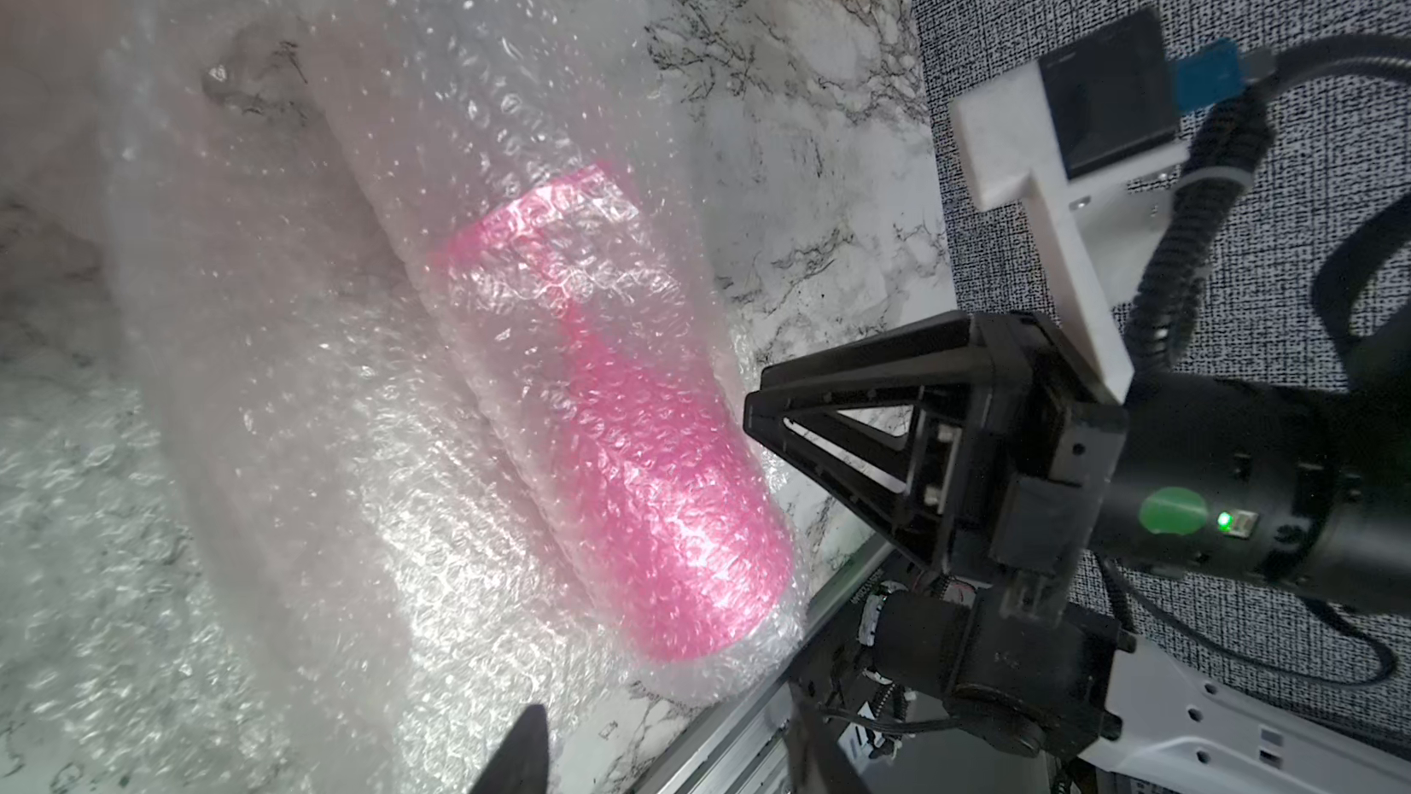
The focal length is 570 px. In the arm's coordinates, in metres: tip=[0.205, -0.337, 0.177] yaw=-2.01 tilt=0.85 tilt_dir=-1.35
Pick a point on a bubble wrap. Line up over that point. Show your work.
Bubble wrap: at (648, 473)
Going straight down, the gripper lands at: (373, 553)
Gap right in the picture ≈ 0.066 m
Gap up in the picture ≈ 0.030 m
Picture right, in the arm's axes = (cos(yaw), sin(yaw)) = (cos(-2.01), sin(-2.01)) = (-0.425, -0.905)
Picture up, in the arm's axes = (-sin(yaw), cos(yaw)) = (0.905, -0.425)
Move = gap right × picture right + gap up × picture up = 0.066 × (-0.425, -0.905) + 0.030 × (0.905, -0.425) = (-0.001, -0.072) m
New position = tip + move = (0.205, -0.337) + (-0.001, -0.072) = (0.204, -0.409) m
Length of the move = √((-0.001)² + (-0.072)²) = 0.072 m
Already lined up (within 0.02 m)? 0.072 ≥ 0.02, so no
